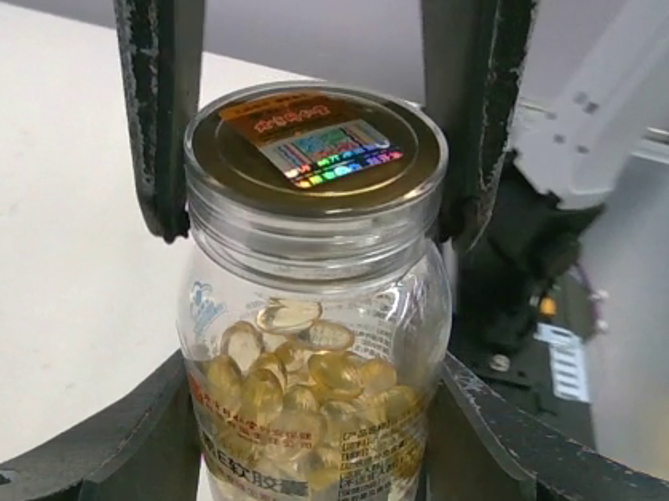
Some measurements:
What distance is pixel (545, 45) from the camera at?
73.0 cm.

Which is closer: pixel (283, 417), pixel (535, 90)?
Pixel (283, 417).

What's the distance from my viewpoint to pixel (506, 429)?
9.3 cm.

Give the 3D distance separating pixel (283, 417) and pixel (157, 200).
4.0 cm.

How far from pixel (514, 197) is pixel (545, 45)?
34.8 cm.

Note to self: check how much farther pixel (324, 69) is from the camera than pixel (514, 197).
31.9 cm.

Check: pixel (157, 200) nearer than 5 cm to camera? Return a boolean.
False

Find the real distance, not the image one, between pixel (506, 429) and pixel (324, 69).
73.3 cm.

